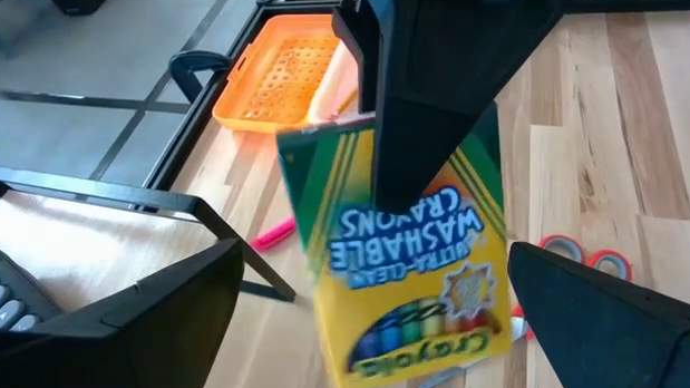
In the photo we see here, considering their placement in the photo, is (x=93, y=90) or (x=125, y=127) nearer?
(x=125, y=127)

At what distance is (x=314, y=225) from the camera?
0.12m

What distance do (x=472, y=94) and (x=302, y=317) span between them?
28.9 centimetres

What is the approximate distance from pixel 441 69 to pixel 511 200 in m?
0.30

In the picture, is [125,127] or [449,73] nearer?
[449,73]

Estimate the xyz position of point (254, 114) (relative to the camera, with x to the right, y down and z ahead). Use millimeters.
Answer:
(-121, -107, 489)

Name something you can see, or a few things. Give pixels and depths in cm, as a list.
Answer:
- yellow crayon box (405, 249): 12.1 cm

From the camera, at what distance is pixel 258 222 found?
1.319ft

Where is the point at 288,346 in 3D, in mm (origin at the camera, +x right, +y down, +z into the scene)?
(-51, 137, 325)

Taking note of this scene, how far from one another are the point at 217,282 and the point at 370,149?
0.06 meters

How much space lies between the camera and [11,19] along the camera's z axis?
313.0 cm

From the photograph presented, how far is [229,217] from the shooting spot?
41.3 cm

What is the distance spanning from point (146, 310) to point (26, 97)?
125.74 inches

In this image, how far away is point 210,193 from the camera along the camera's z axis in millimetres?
438

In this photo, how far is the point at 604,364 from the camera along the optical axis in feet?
0.24

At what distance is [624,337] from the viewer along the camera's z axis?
0.07 m

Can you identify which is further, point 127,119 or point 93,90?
point 93,90

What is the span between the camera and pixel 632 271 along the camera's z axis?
0.30 metres
